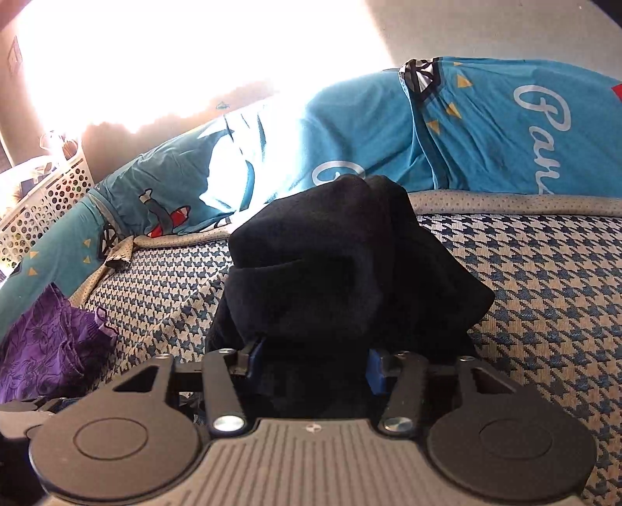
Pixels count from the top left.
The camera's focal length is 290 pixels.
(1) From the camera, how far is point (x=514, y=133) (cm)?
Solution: 25.7 cm
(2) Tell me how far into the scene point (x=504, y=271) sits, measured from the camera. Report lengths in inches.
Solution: 9.1 in
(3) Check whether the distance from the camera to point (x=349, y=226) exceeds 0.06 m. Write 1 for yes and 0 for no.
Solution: 1
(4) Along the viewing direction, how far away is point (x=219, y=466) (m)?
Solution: 0.043 m
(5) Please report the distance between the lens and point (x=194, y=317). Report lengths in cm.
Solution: 33.4 cm
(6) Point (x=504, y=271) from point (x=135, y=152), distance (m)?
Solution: 0.751 m
